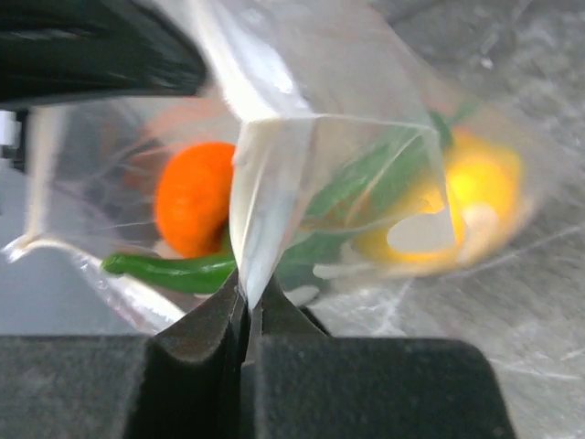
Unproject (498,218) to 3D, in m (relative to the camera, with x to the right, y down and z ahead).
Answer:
(0.155, -0.001, 0.307)

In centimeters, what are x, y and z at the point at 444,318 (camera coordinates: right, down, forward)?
(12.1, 7.9, 32.3)

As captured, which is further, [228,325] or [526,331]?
[526,331]

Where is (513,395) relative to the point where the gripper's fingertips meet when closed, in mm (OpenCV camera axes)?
(176, 111, 151)

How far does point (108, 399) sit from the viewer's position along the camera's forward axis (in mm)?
29

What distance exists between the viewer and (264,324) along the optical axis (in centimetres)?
8.6

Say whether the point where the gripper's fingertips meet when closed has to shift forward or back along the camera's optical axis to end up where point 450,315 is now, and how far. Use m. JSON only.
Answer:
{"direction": "forward", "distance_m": 0.173}

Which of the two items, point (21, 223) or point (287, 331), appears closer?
point (287, 331)

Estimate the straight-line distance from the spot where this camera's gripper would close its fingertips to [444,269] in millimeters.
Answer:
224

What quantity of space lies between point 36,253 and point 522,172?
64.7cm

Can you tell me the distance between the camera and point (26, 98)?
0.130 metres

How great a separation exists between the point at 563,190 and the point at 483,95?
92 millimetres

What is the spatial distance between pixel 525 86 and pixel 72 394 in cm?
35.4

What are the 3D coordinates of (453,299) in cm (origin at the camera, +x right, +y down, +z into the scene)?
(12.7, 6.3, 32.1)

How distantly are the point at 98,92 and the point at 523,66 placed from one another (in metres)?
0.305

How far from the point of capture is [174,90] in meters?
0.144

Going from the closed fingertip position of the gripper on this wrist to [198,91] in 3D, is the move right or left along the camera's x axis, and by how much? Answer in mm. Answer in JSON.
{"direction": "left", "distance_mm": 21}

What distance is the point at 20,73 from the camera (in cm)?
12.8

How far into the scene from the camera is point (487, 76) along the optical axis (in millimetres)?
317

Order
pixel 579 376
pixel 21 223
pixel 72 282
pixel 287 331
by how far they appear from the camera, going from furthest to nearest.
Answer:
1. pixel 21 223
2. pixel 72 282
3. pixel 579 376
4. pixel 287 331

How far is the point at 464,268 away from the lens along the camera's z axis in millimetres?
319

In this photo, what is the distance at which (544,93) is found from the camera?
0.299m

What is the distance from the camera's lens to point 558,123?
0.295 metres

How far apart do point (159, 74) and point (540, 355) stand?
0.311 meters

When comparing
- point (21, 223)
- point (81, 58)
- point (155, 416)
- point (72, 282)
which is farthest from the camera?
point (21, 223)

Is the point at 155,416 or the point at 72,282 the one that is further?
the point at 72,282

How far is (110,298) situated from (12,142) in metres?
0.231
